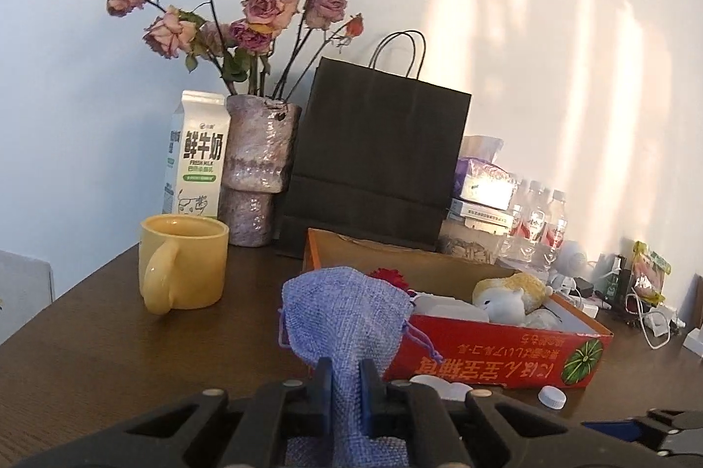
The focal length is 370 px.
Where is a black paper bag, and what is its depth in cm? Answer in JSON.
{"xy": [378, 143], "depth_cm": 54.7}
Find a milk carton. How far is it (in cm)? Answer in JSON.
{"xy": [201, 118], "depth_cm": 45.5}
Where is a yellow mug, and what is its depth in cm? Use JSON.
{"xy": [182, 249], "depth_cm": 31.6}
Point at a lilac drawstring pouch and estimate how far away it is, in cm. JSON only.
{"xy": [345, 316], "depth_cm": 16.4}
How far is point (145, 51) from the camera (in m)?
0.540
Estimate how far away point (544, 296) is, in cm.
43.9
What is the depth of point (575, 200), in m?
0.720
